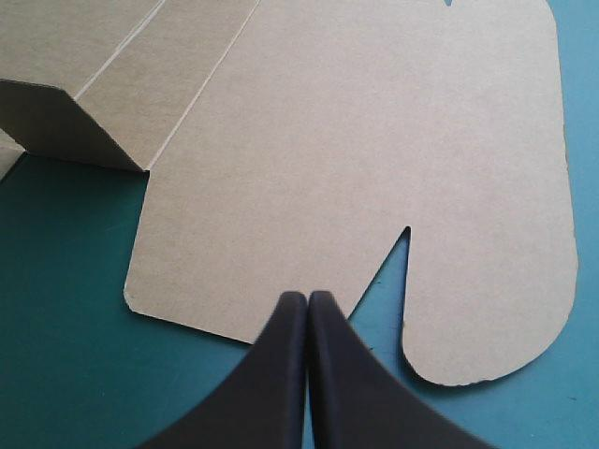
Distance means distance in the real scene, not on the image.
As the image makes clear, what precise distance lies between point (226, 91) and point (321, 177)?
4.38 inches

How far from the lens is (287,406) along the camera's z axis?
70mm

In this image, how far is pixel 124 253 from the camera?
0.911 ft

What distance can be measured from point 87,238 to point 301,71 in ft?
0.66

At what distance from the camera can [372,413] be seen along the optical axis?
68 mm

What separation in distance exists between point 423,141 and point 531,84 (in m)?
0.10

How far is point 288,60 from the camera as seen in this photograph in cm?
37.6

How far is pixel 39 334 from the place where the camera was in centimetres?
24.9

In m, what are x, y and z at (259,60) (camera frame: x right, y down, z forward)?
(-0.032, -0.116, 0.376)

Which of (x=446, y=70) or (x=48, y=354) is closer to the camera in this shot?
(x=48, y=354)

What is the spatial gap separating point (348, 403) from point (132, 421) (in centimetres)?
19.0

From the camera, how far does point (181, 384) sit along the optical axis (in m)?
0.23

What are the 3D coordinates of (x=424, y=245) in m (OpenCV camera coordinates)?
(0.072, 0.025, 0.266)

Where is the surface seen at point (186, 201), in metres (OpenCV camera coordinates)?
(-0.070, -0.001, 0.290)

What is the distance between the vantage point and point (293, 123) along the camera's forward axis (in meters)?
0.33

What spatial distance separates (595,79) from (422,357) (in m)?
0.27

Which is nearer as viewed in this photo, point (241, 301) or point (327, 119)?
point (241, 301)

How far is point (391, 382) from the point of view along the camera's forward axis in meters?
0.08

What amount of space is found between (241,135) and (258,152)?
0.02 m

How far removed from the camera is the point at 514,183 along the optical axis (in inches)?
11.46
